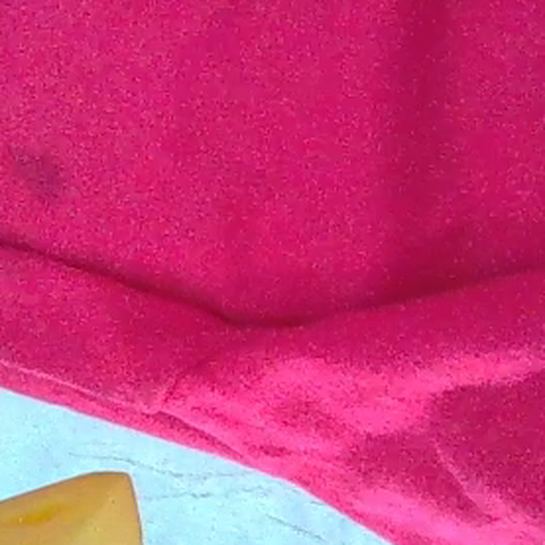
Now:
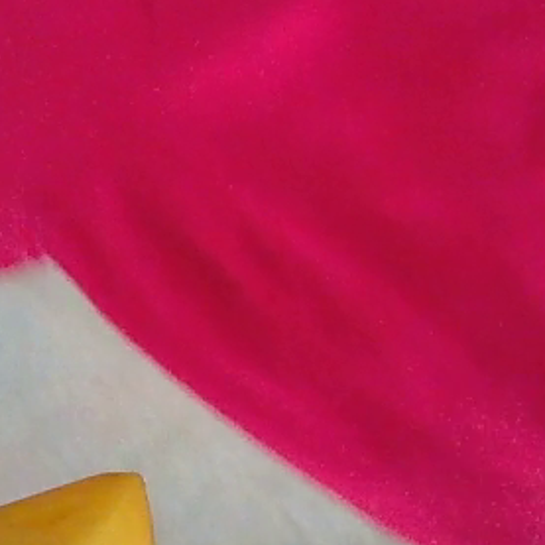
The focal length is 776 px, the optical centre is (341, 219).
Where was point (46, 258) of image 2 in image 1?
hidden
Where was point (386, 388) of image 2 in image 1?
out of view
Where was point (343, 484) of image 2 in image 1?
out of view
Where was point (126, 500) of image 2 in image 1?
on the gripper
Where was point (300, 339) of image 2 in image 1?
out of view
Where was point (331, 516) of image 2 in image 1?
out of view
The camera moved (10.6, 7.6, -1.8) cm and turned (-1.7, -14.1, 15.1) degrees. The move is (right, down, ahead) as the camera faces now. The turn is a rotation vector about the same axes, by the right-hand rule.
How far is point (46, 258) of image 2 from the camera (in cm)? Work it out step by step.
Same point in image 1: hidden, so can't triangulate
Depth by eye ≈ 26.2 cm
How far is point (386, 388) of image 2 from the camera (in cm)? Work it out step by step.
Same point in image 1: out of view, so can't triangulate
Depth by eye ≈ 20.3 cm
